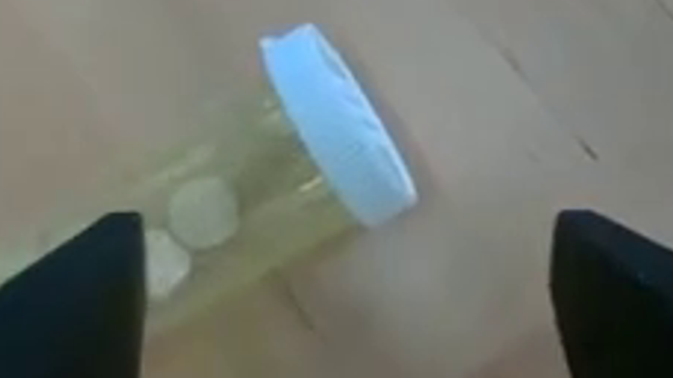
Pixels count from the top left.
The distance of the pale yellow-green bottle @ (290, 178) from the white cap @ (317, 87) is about 1.9 cm.
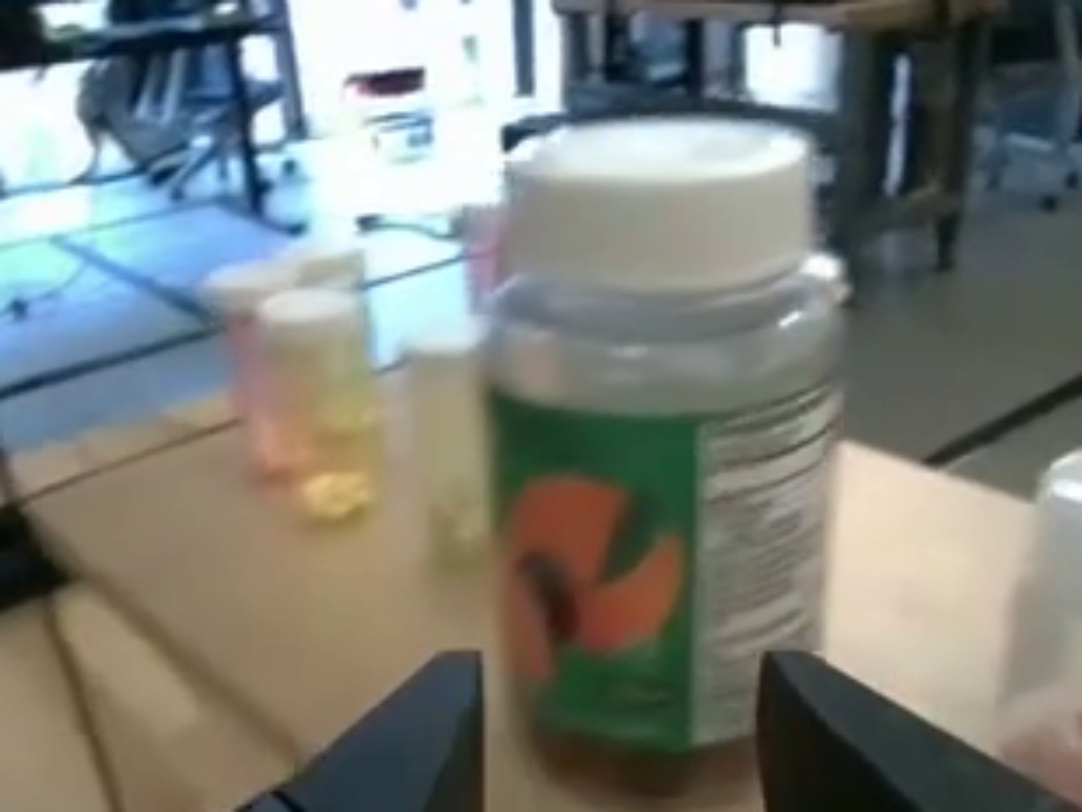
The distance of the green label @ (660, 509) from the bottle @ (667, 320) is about 2.9 cm.
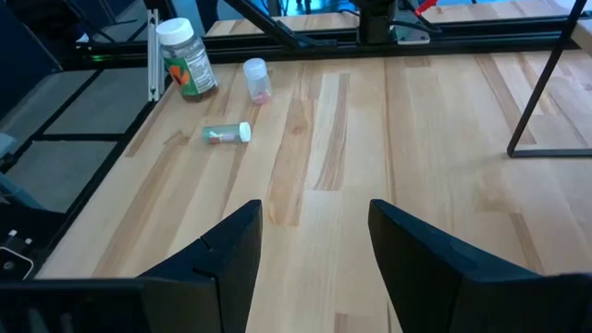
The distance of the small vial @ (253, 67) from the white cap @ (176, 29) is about 12.0 cm.
